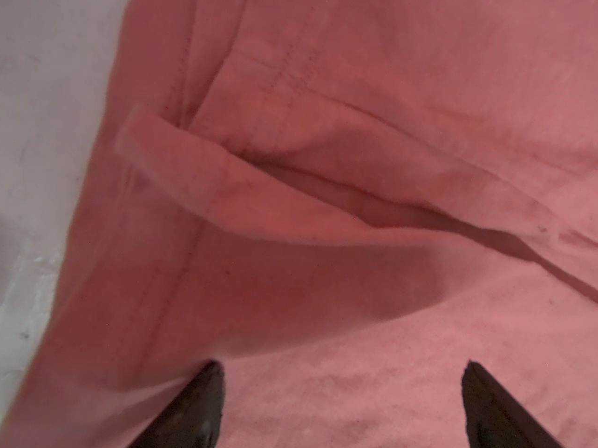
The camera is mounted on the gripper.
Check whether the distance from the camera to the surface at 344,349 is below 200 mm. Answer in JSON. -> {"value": true}
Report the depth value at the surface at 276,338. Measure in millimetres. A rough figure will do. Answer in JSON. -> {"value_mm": 105}
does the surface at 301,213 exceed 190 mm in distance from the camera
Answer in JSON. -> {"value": false}
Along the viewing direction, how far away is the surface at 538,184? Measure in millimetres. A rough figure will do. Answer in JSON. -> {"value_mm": 105}
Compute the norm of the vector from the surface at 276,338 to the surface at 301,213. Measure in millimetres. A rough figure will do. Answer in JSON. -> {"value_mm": 40}
